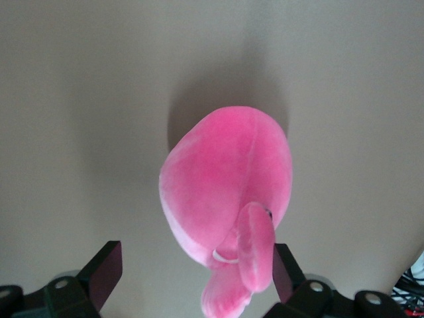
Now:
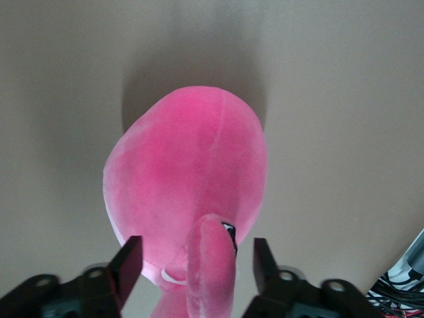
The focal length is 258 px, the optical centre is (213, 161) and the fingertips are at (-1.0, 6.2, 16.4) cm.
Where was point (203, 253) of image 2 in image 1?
[252, 227]
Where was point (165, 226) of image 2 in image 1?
[217, 215]
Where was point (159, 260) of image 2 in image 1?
[211, 243]
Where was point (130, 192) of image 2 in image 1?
[187, 190]
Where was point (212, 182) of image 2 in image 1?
[251, 180]
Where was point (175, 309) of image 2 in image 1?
[226, 280]
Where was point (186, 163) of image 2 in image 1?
[230, 166]
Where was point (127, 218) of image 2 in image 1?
[185, 211]
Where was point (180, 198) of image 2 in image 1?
[227, 192]
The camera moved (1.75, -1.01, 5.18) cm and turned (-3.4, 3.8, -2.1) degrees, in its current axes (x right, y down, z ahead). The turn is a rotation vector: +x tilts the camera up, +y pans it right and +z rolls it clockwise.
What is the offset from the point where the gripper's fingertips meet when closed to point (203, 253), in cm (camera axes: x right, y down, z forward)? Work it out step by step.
Match in image 1: (252, 227)
Lens distortion: small
Corrected for the turn = (252, 227) rotated by (3.4, -3.8, 2.1) degrees = (232, 212)
Parallax in y = 212 - 253 = -41 px
Pixels from centre = 212 - 161 = 51 px
Depth = (focal length * move down - pixels from centre * move ahead) / parallax = (258 * (-1.01) - 51 * 5.18) / (-41) = (-260.58 - 264.18) / (-41) = -524.76 / (-41) = 12.8 cm
Right of the camera = (x - centre x) * depth / focal length = (203 - 213) * 12.8 / 258 = -0.5 cm
Down from the camera = (y - centre y) * depth / focal length = (253 - 161) * 12.8 / 258 = 4.6 cm
Offset = (right, down, depth) - fingertips = (-0.5, 4.6, 12.8) - (-1.0, 6.2, 16.4) = (0.5, -1.6, -3.6) cm
If I closed now, would that point be between the fingertips? no
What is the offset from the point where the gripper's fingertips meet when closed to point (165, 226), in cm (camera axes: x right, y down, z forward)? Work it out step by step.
Match in image 1: (217, 215)
Lens distortion: small
Corrected for the turn = (217, 215) rotated by (3.4, -3.8, 2.1) degrees = (198, 199)
Parallax in x = 198 - 165 = 33 px
Pixels from centre = 198 - 213 = -15 px
Depth = (focal length * move right - pixels from centre * move ahead) / parallax = (258 * 1.75 - (-15) * 5.18) / 33 = (451.5 - (-77.7)) / 33 = 529.2 / 33 = 16.0 cm
Right of the camera = (x - centre x) * depth / focal length = (165 - 213) * 16.0 / 258 = -3.0 cm
Down from the camera = (y - centre y) * depth / focal length = (226 - 161) * 16.0 / 258 = 4.0 cm
Offset = (right, down, depth) - fingertips = (-3.0, 4.0, 16.0) - (-1.0, 6.2, 16.4) = (-2.0, -2.2, -0.4) cm
If I closed now, would that point be between the fingertips? no
